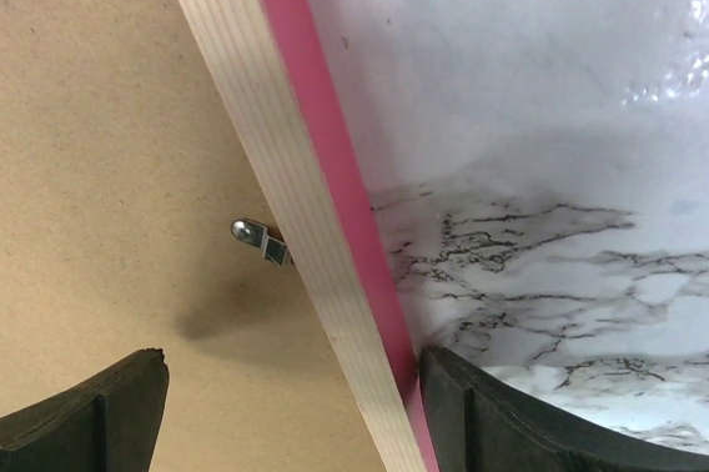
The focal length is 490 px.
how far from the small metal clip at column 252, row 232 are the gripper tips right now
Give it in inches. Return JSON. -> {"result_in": 1.7}
